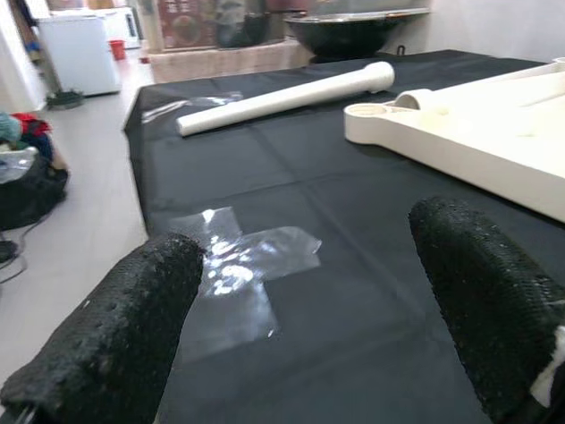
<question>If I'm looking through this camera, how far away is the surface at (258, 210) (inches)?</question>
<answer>13.2 inches</answer>
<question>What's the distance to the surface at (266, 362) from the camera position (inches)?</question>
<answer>7.8 inches</answer>
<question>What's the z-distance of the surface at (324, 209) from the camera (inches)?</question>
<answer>13.0 inches</answer>
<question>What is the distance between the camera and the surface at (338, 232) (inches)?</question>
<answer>11.8 inches</answer>
